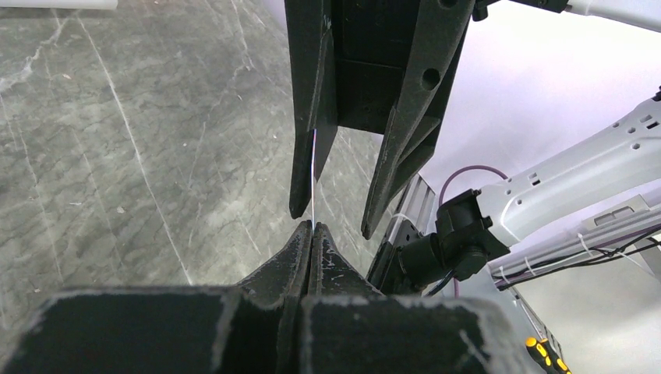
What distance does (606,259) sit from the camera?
627 mm

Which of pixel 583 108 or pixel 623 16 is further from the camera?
pixel 583 108

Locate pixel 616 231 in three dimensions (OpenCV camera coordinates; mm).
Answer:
(530, 79, 615)

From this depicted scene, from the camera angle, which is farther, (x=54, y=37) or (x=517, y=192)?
(x=517, y=192)

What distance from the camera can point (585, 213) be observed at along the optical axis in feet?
2.17

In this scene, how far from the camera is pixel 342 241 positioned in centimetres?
43.1

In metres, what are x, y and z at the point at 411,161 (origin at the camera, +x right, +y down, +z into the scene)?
(0.048, -0.016, 0.195)

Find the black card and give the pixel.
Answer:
(312, 193)

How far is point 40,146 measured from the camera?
24.3cm

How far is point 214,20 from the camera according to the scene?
0.49 metres

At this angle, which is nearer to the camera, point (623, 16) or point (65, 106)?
point (623, 16)

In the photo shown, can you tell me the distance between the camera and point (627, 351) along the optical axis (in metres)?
0.90

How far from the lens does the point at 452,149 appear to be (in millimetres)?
688

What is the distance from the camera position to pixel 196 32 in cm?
44.4

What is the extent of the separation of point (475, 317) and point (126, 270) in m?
0.27

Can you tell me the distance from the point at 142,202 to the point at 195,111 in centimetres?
13.4

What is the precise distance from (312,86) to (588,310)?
3.506 feet

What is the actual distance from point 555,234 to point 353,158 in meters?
0.46
